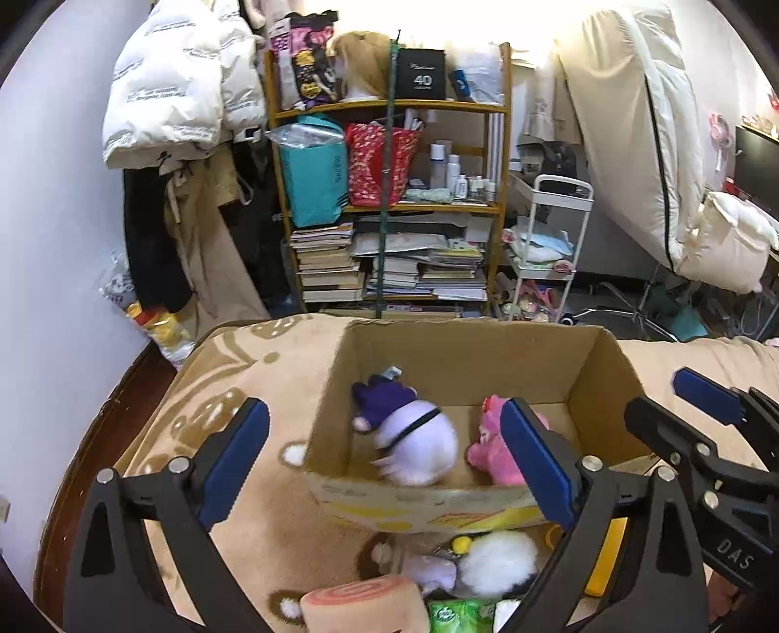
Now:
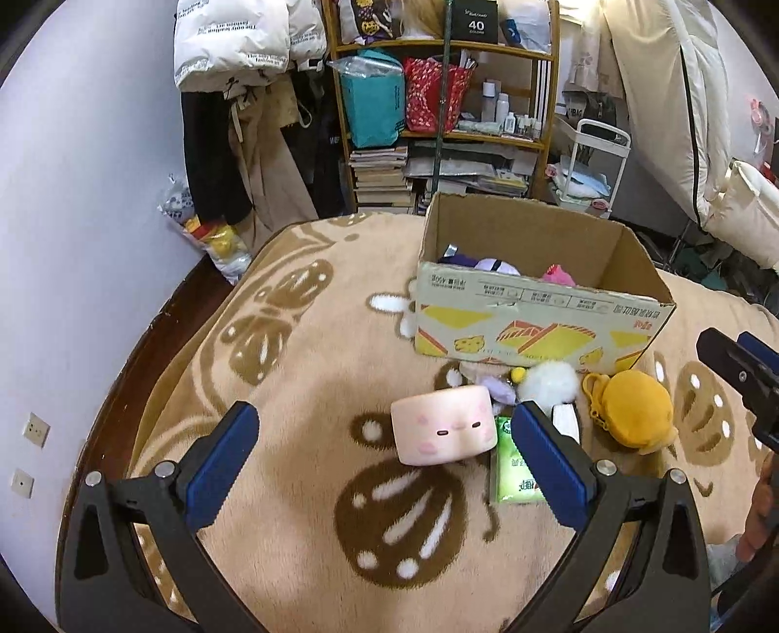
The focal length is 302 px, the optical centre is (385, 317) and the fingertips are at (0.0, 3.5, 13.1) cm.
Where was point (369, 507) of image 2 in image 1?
out of view
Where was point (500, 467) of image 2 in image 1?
out of view
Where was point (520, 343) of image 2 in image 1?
[459, 523]
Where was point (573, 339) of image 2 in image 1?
[530, 512]
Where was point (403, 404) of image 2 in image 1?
[314, 611]
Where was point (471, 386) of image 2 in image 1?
[393, 585]
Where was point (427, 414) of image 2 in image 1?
[339, 628]
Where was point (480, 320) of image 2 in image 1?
[402, 514]
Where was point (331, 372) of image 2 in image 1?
[239, 552]
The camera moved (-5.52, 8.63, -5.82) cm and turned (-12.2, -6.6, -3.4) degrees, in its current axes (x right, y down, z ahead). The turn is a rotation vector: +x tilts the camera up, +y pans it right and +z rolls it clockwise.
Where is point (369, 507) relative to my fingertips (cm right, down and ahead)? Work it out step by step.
In image 1: out of view, so can't triangulate
Depth ~ 20.6 cm
Right of the camera ~ -1.2 cm
Down from the camera ~ 15.2 cm
Offset = (right, down, depth) - fingertips = (-1.2, 15.2, 20.6) - (0.0, 3.5, 13.1) = (-1.2, 11.7, 7.5) cm
Between the fingers? no
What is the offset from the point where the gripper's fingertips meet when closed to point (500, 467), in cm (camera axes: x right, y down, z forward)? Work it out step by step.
In image 1: out of view, so can't triangulate
Depth ~ 20.0 cm
Right of the camera ~ 8.9 cm
Down from the camera ~ 11.6 cm
Offset = (right, down, depth) - fingertips = (8.9, 11.6, 20.0) - (0.0, 3.5, 13.1) = (8.9, 8.1, 6.9) cm
Between the fingers? no
